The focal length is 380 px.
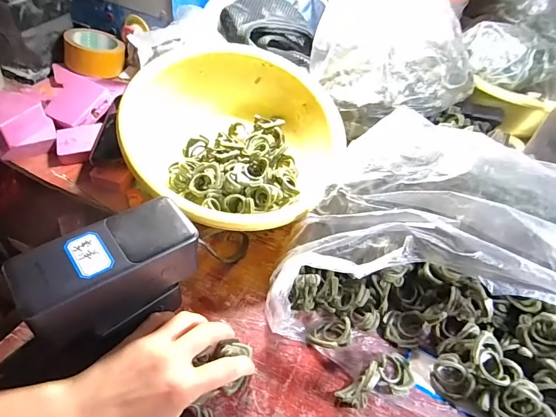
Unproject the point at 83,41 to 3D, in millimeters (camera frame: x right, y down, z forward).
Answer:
(-346, -293, 646)

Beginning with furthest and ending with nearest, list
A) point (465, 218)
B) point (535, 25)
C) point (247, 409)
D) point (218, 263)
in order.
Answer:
1. point (535, 25)
2. point (218, 263)
3. point (465, 218)
4. point (247, 409)

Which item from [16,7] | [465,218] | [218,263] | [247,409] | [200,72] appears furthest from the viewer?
[16,7]

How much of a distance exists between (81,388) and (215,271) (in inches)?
6.70

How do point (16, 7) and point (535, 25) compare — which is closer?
point (16, 7)

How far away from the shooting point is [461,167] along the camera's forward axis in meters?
0.34

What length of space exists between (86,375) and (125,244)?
0.301 feet

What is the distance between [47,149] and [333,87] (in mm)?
388

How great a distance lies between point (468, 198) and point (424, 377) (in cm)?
15.5

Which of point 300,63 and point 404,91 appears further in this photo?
point 300,63

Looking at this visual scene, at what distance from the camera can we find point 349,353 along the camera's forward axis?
33.3 cm

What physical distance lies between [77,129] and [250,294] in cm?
34.6

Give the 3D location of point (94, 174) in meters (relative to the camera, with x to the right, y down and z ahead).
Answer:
(-0.230, -0.041, 0.446)

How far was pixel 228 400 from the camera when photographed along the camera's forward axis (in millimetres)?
287

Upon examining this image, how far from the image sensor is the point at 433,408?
1.023 feet

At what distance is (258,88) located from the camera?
47.4 cm

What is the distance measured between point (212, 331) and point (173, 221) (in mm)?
90

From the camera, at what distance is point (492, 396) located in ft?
1.00

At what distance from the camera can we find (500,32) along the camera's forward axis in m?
0.54

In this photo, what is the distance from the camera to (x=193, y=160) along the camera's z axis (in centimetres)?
41.9

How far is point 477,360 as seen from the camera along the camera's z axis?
0.31 meters

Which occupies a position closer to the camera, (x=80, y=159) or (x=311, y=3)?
(x=80, y=159)

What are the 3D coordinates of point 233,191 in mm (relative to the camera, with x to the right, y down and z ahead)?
(-50, -17, 399)
